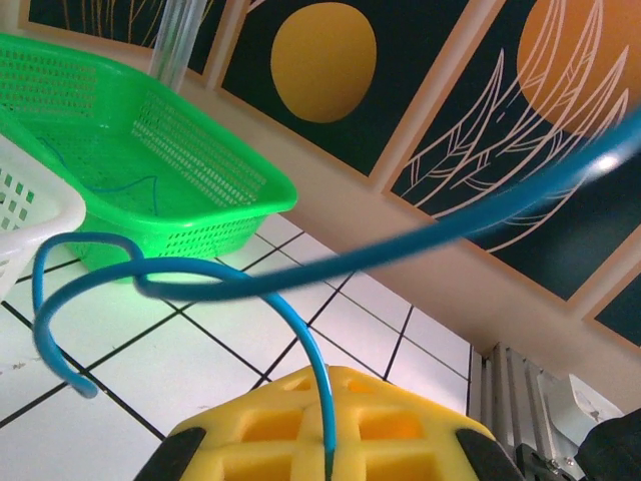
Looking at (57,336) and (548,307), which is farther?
(548,307)

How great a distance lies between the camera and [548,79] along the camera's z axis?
1.695 feet

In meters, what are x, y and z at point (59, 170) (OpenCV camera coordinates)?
(-0.195, -0.054, 0.295)

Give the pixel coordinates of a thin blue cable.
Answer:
[481, 213]

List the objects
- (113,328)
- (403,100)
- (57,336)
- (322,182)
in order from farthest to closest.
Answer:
1. (322,182)
2. (403,100)
3. (113,328)
4. (57,336)

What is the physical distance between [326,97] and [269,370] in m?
0.444

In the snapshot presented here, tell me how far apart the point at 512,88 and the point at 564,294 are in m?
0.305

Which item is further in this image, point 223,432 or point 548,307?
point 548,307

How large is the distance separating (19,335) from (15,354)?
0.016m

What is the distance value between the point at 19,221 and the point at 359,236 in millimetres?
489

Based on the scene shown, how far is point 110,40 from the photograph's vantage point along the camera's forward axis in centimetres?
60.0

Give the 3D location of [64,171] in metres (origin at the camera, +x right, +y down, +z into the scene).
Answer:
(-0.191, -0.053, 0.295)

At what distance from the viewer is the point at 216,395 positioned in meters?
0.314

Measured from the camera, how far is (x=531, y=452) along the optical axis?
42.1 cm

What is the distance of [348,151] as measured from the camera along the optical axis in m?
0.642

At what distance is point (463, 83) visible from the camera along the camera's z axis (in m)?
0.555

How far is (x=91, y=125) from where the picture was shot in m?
0.564

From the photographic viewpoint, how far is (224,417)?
68 mm
